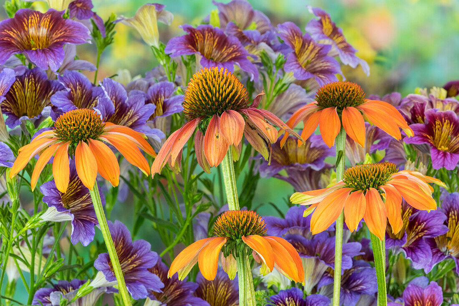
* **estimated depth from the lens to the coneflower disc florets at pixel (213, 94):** 12.8in.
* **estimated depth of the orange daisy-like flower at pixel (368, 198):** 12.5in.
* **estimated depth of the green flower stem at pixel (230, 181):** 12.6in.
